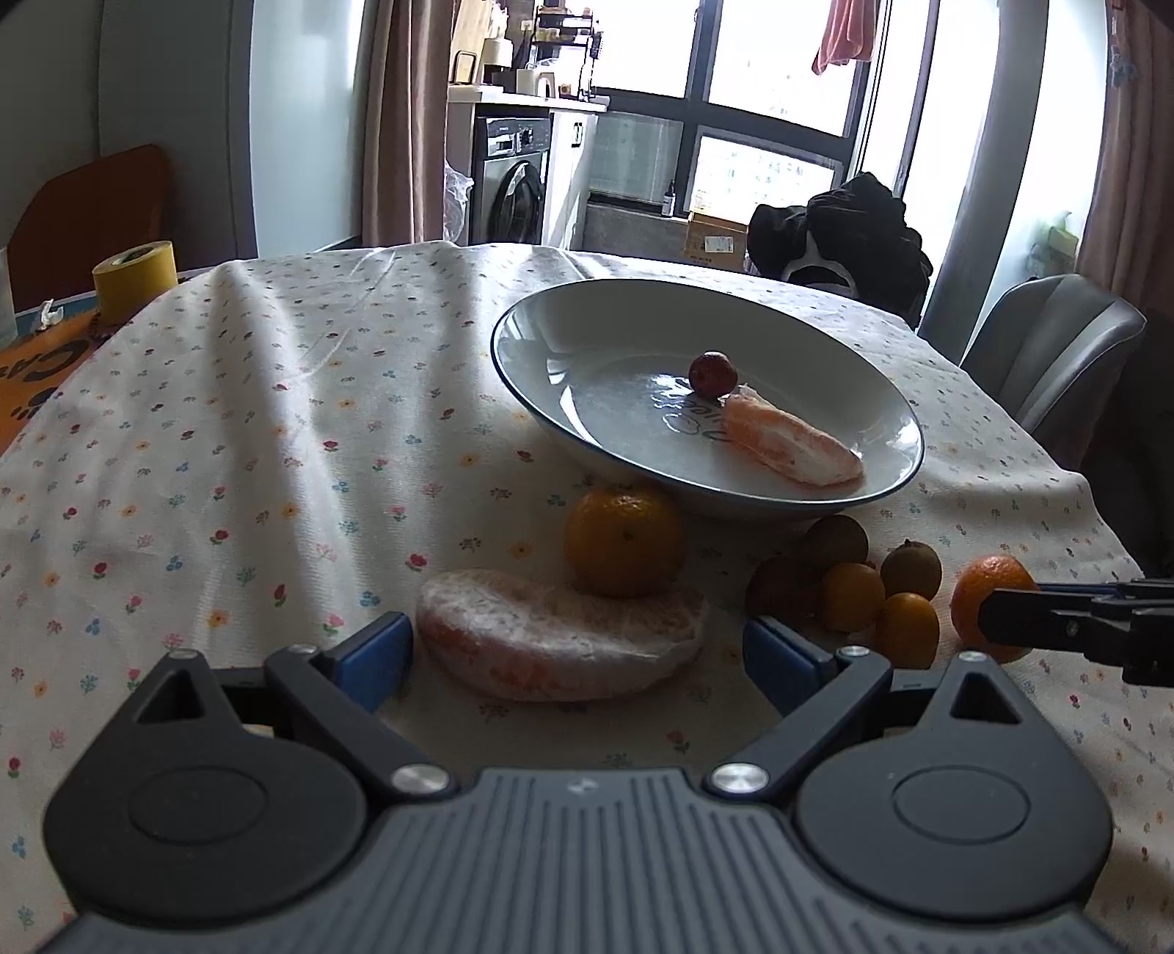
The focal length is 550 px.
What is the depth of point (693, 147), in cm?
229.8
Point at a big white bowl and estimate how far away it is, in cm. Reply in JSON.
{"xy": [596, 359], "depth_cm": 28.1}
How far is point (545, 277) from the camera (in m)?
0.414
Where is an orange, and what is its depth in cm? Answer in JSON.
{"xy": [625, 534], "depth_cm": 15.8}
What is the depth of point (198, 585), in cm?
15.2
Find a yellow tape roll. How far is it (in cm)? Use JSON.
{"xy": [136, 276], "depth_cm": 30.4}
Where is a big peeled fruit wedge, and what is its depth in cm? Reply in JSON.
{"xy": [515, 637], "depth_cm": 13.6}
